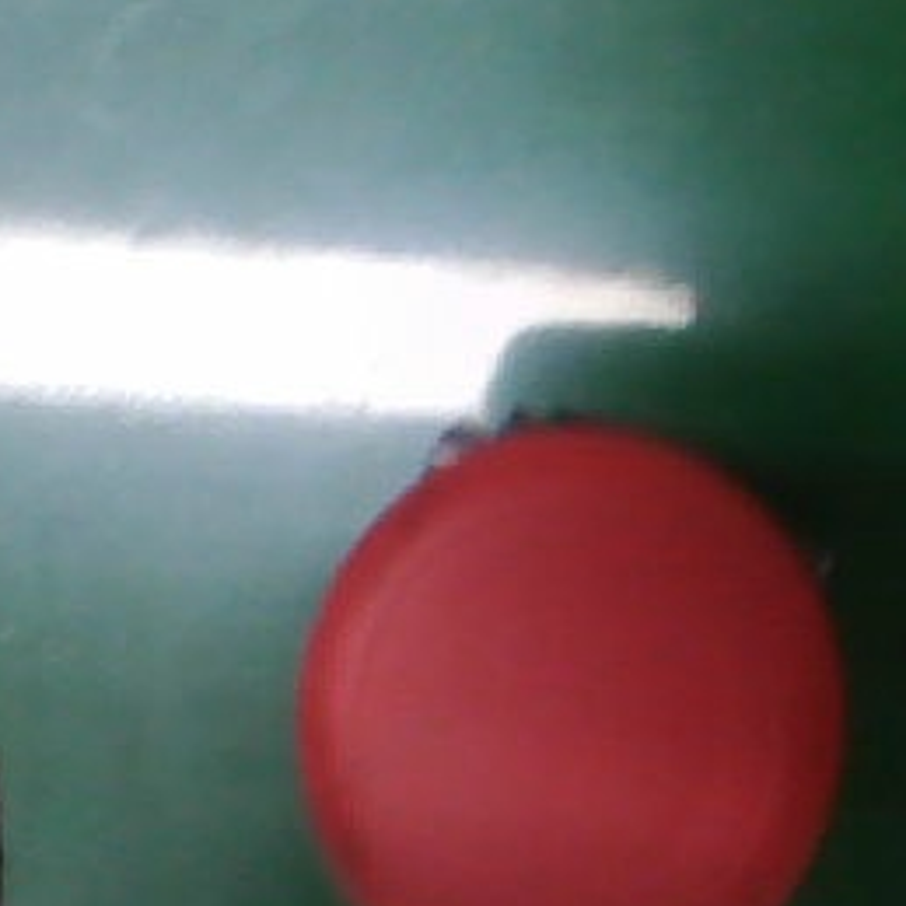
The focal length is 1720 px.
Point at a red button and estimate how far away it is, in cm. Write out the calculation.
Position in the image: (568, 676)
Edge pixels: (302, 722), (841, 722)
Span in the image = 841 - 302 = 539 px
Real span ≈ 4.0 cm
Distance = focal length × real span / span in the image = 1720 × 4.0 / 539 = 12.8 cm
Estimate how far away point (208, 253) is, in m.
0.197
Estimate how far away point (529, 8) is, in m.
0.197
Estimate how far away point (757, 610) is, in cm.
12.9
